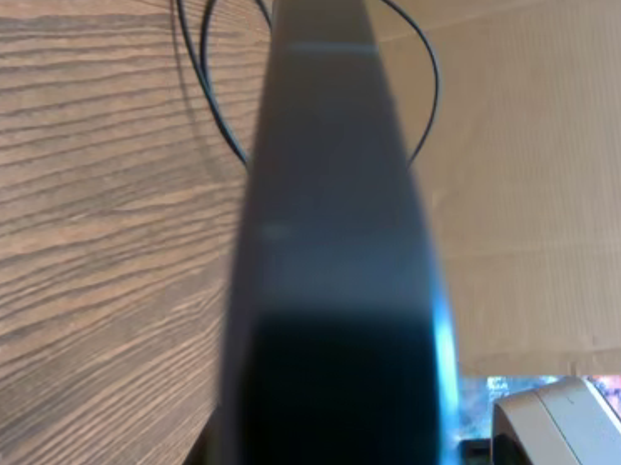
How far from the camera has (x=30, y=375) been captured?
0.736 ft

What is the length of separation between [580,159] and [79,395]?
0.820 m

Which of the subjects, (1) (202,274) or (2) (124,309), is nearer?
(2) (124,309)

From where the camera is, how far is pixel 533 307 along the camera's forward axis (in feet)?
3.026

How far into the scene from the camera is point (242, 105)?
44.7 cm

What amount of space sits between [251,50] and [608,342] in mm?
749

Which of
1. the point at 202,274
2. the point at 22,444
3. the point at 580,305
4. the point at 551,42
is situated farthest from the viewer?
the point at 580,305

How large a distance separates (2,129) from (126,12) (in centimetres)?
12.7

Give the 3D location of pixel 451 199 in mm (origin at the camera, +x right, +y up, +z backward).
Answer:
(236, 57, -934)

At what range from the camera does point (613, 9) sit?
0.799m

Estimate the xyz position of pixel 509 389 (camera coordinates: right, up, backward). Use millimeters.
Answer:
(339, -268, -961)

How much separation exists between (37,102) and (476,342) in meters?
0.867

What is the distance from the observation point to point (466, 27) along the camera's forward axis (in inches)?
34.34

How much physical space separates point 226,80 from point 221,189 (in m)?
0.094

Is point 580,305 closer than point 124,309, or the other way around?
point 124,309

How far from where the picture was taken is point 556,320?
91.3 cm

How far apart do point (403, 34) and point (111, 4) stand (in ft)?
2.264

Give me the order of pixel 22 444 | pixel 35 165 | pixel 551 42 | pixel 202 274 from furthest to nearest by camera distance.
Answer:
pixel 551 42
pixel 202 274
pixel 35 165
pixel 22 444

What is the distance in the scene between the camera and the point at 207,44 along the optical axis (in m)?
0.401

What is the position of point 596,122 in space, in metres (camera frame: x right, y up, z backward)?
(0.429, 0.166, -0.835)

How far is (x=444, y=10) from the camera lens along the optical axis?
87.7 cm

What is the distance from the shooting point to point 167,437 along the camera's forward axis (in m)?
0.306

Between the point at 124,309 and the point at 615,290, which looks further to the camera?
the point at 615,290
